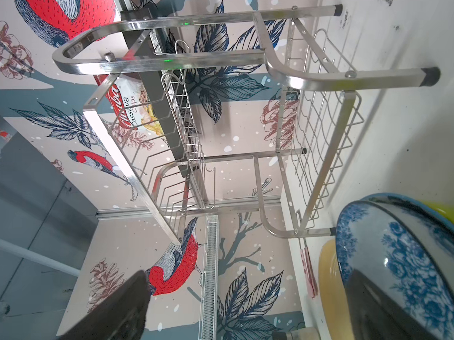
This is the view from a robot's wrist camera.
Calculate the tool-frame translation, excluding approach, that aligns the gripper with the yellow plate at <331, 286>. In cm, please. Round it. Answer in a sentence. Move the gripper 15 centimetres to the right and 26 centimetres down.
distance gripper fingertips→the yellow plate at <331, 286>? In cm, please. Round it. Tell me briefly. 34 centimetres from the fingertips.
